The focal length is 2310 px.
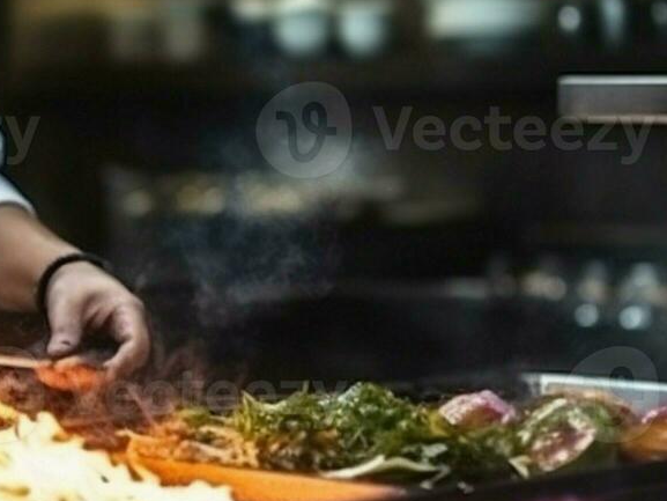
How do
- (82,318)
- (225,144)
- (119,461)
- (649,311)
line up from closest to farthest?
(119,461), (82,318), (649,311), (225,144)

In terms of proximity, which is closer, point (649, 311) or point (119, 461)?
point (119, 461)

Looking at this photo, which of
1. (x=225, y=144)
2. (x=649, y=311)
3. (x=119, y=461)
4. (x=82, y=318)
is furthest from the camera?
(x=225, y=144)

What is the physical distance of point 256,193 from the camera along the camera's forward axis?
6.98m

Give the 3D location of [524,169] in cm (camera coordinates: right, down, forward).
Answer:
(56, -24, 692)

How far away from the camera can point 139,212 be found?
6976mm

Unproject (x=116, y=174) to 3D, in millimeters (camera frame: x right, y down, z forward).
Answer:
(-667, -234, 7086)

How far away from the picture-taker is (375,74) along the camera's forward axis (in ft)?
21.8

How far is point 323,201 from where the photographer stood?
272 inches

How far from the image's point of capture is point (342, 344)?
644cm

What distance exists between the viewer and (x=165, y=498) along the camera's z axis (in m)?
2.75

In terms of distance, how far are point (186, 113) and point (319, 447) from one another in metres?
4.44

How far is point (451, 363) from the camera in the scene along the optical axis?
249 inches

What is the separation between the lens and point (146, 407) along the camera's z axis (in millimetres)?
3224

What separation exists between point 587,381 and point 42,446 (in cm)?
105

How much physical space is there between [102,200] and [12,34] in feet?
1.99

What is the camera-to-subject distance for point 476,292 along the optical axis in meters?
6.30

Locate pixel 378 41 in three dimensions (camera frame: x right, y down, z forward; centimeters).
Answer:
(13, -60, 668)

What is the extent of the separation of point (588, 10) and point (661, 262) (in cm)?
74

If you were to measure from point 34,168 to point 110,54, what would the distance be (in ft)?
1.55

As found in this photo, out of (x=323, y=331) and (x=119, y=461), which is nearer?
(x=119, y=461)

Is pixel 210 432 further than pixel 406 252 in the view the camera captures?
No

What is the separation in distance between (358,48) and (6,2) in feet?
4.13
